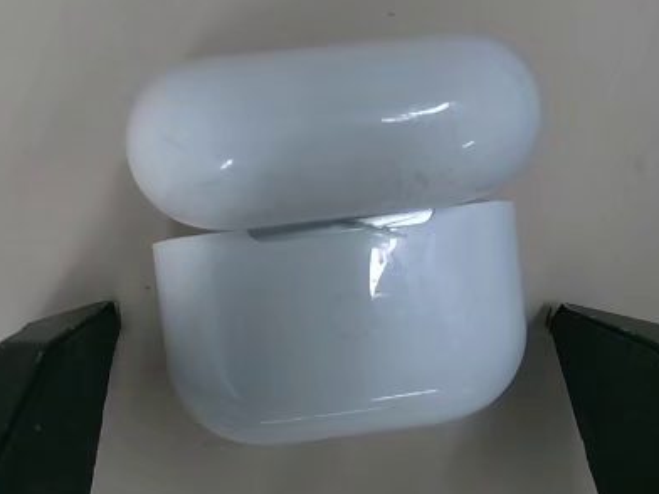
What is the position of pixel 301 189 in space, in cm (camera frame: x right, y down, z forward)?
(-0.3, -0.7, 8.1)

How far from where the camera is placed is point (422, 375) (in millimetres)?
82

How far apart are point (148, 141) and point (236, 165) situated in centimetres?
1.1

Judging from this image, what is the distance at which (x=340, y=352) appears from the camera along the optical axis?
0.263 ft

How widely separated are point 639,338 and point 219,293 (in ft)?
0.17

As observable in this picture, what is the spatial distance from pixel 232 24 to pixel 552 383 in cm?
7.2

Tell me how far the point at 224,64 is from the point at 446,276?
0.04 m

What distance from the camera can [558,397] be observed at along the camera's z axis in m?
0.10

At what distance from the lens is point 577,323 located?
3.81 inches

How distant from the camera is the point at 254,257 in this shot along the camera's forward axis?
8.1 cm

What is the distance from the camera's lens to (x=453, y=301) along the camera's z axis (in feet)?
0.27

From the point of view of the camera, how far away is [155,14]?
9.8cm

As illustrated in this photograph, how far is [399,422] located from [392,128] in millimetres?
37

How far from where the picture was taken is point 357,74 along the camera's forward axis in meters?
0.08

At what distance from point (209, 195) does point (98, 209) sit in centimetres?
2.5

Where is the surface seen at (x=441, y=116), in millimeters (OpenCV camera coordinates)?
(13, -15, 81)

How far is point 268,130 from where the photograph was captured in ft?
0.26

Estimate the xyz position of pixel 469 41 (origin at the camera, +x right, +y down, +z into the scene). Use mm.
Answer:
(17, -25, 85)
